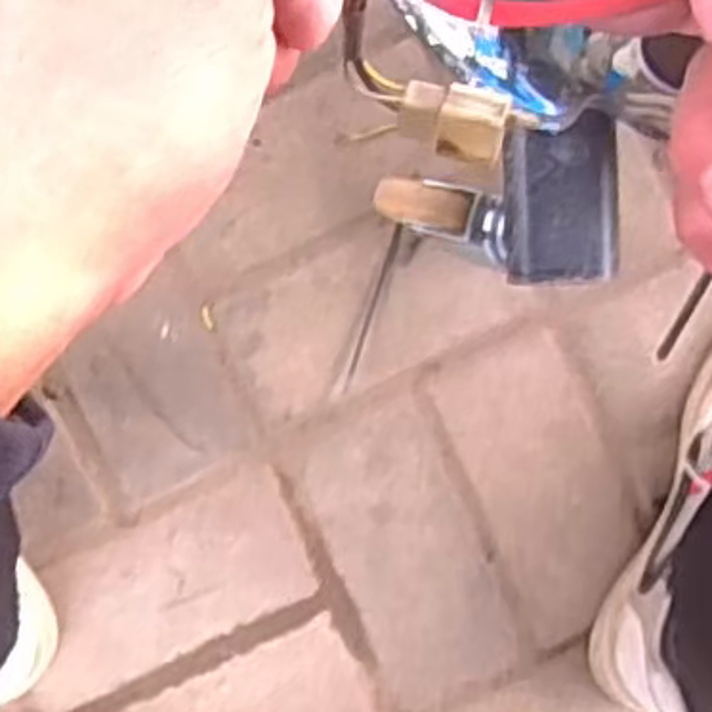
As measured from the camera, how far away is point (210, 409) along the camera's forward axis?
2.381ft

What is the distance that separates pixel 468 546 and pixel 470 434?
0.072 metres

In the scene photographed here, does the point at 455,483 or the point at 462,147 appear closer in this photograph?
the point at 462,147

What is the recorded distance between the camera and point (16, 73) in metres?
0.200

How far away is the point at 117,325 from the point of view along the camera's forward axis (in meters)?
0.713

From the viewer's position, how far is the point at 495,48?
43.3 centimetres

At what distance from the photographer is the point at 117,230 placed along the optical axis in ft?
0.690

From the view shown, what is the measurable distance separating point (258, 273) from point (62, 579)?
0.227m

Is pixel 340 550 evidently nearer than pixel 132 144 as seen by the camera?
No

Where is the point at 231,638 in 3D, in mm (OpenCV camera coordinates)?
(-79, 178, 747)

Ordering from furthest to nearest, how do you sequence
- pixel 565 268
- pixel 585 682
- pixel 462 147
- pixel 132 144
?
pixel 585 682 → pixel 565 268 → pixel 462 147 → pixel 132 144

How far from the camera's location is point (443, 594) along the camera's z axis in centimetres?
75.5

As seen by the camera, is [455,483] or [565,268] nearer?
[565,268]

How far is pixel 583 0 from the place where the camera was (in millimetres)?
259

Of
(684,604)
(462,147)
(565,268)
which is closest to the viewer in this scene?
(462,147)

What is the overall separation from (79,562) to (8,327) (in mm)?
550

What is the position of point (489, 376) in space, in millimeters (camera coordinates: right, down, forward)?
(85, 13, 742)

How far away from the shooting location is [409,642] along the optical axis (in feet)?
2.489

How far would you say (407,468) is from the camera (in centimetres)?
74.2

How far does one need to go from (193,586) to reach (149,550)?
3.6cm

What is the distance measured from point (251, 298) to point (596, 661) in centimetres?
32.1

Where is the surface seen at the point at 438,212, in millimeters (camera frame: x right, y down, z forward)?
(48, -84, 668)

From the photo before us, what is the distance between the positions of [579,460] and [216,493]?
9.23 inches
